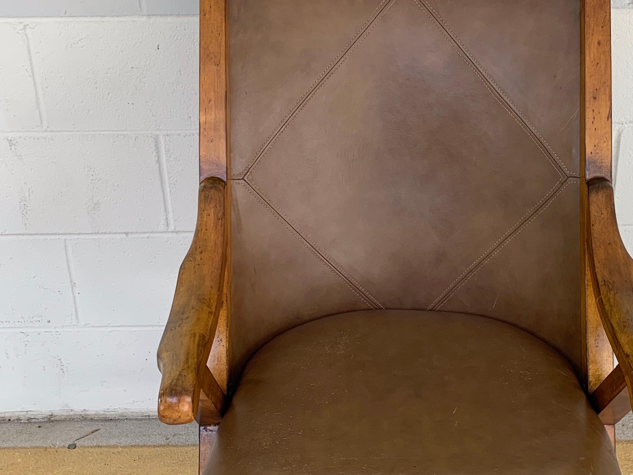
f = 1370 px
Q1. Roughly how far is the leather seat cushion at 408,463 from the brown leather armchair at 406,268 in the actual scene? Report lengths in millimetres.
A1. 397mm

